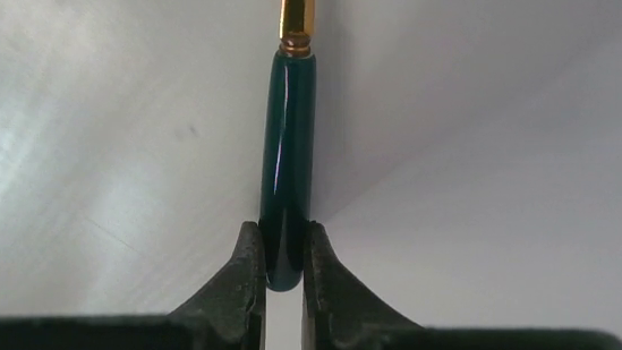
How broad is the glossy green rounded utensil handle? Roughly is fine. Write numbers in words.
Fourteen millimetres
